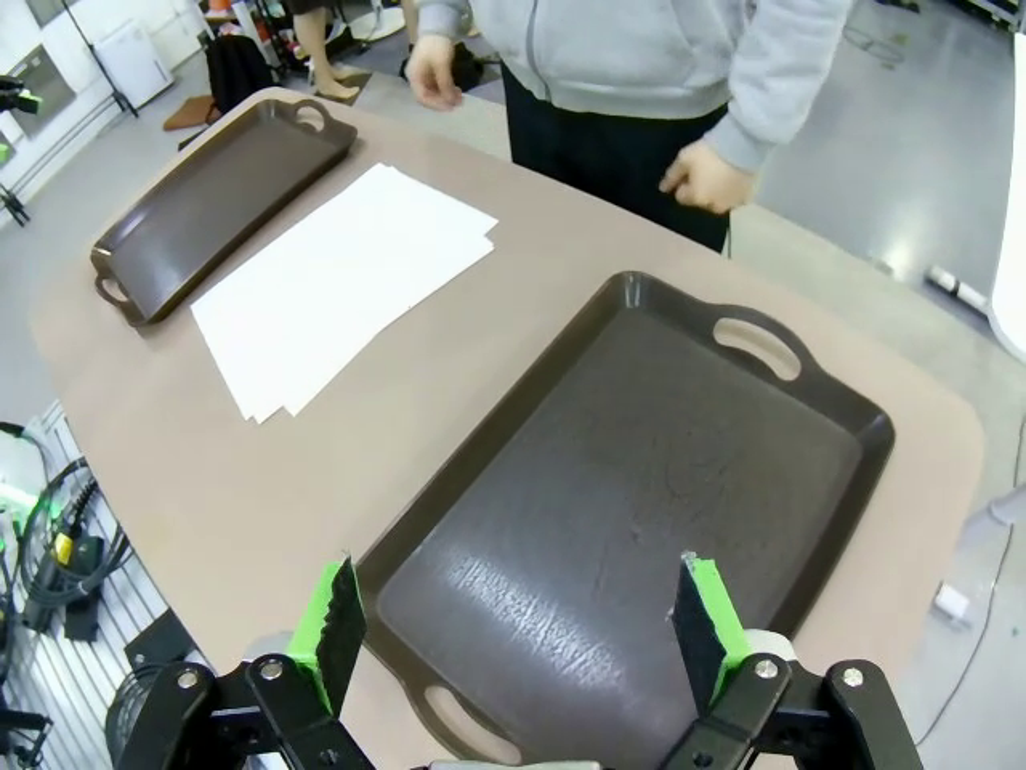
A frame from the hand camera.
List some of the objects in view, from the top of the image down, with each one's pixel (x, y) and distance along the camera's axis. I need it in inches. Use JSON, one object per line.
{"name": "black backpack", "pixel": [238, 69], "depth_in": 94.7}
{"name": "brown serving tray", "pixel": [185, 226], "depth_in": 27.9}
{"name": "white paper sheet", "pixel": [279, 328], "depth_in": 23.1}
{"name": "brown serving tray", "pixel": [526, 592], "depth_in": 16.4}

